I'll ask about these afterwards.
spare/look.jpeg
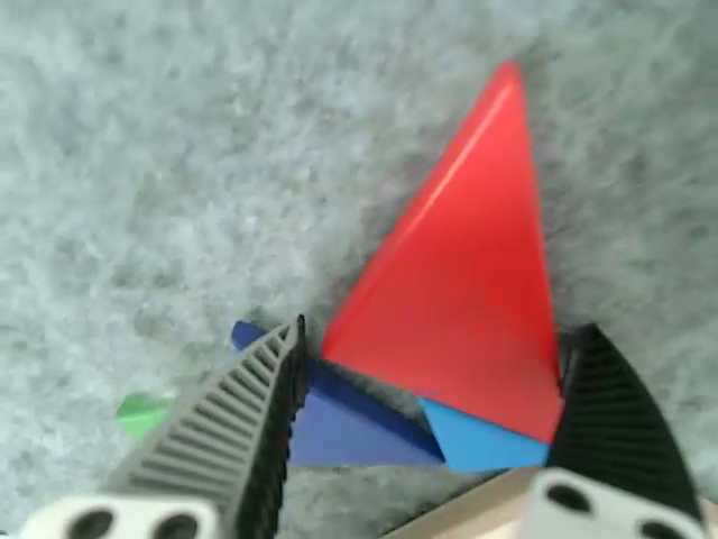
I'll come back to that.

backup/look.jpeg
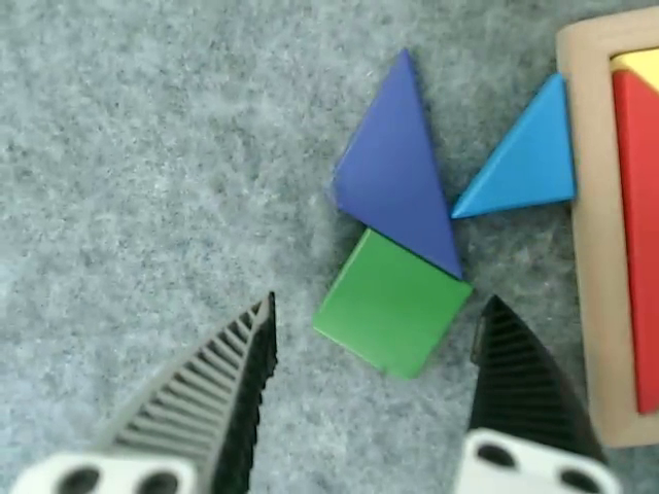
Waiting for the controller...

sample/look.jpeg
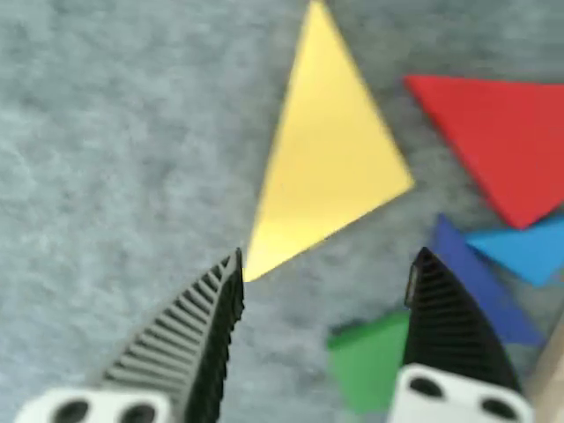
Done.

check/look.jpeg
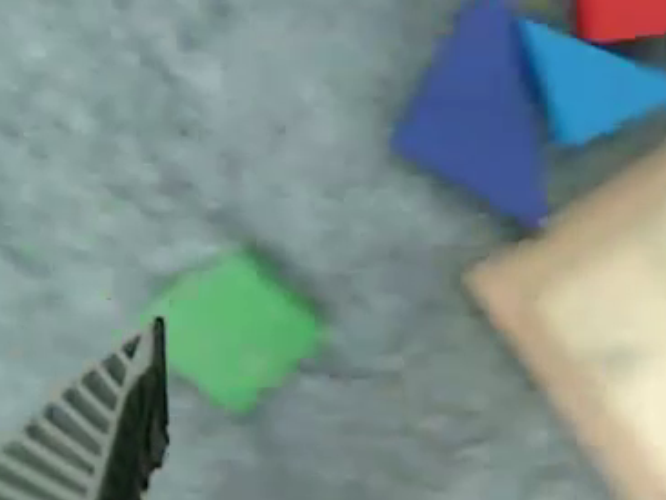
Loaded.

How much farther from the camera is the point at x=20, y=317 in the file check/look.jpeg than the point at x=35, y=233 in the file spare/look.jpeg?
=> 9.9 centimetres.
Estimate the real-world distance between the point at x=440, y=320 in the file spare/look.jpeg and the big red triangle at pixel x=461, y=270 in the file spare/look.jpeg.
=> Around 1.3 centimetres.
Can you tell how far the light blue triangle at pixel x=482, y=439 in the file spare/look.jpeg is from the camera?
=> Around 13.3 centimetres.
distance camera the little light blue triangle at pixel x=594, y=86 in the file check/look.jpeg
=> Around 20.4 centimetres.
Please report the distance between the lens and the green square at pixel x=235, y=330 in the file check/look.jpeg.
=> Around 21.2 centimetres.
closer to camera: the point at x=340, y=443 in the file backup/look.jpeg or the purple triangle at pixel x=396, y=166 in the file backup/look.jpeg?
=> The purple triangle at pixel x=396, y=166 in the file backup/look.jpeg.
